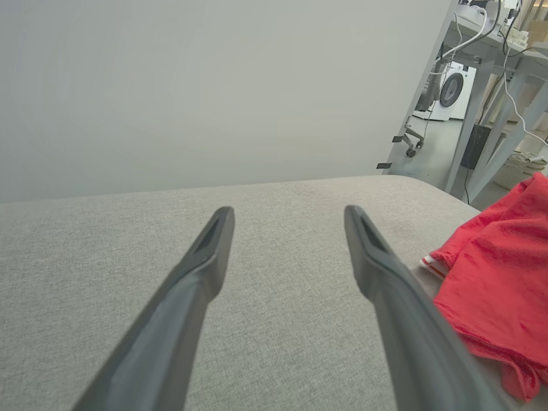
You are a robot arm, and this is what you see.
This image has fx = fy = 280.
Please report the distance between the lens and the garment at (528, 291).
It's roughly 0.275 metres from the lens.

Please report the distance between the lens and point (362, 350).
It's roughly 0.227 metres from the lens.

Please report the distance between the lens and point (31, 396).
It's roughly 0.160 metres from the lens.

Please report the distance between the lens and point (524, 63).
It's roughly 0.967 metres from the lens.

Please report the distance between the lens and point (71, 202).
It's roughly 0.341 metres from the lens.

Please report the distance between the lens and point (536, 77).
It's roughly 0.983 metres from the lens.

